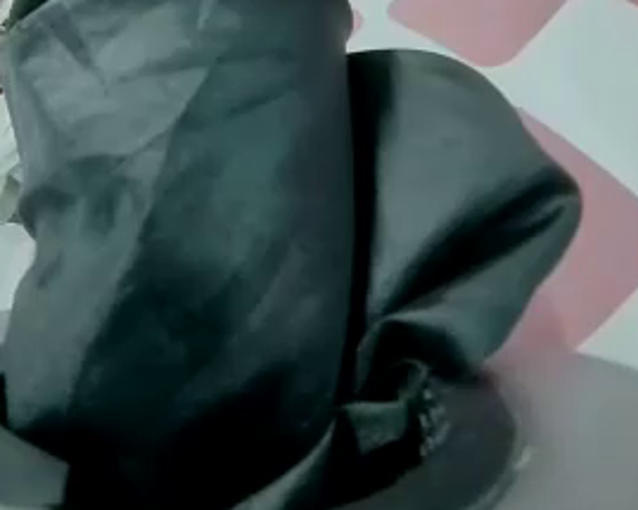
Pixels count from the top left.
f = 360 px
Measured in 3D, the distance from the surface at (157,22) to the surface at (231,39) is 0.8 in.
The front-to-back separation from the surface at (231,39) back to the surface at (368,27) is 4.5 in.
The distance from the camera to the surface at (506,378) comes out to 5.0 in.
